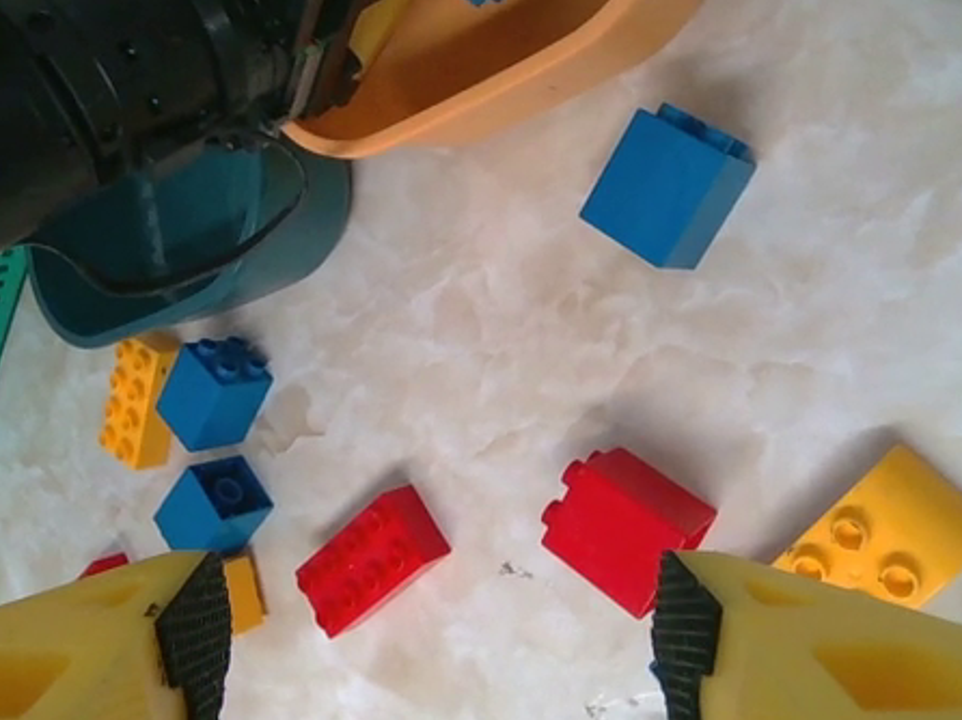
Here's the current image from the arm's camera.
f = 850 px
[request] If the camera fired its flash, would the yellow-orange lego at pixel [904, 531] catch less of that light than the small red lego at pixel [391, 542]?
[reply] no
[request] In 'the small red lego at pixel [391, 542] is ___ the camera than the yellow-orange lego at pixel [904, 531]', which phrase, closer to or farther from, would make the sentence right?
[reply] farther from
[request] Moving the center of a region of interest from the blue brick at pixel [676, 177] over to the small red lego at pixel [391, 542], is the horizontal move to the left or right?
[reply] left
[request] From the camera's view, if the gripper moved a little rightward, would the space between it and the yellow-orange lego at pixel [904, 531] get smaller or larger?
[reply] smaller
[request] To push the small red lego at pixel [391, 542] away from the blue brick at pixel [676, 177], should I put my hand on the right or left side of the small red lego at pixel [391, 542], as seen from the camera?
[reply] right
